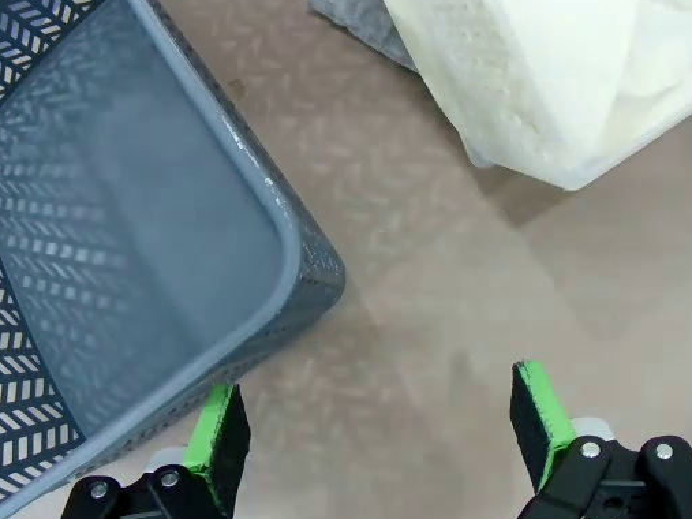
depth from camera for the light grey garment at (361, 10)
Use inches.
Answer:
9.8
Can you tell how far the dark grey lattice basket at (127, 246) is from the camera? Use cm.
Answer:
27.8
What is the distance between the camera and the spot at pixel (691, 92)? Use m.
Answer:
0.153
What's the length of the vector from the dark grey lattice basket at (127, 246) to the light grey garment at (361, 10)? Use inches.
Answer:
7.6
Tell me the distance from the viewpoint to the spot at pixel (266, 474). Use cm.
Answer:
25.3
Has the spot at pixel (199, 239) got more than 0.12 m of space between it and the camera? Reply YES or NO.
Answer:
YES.
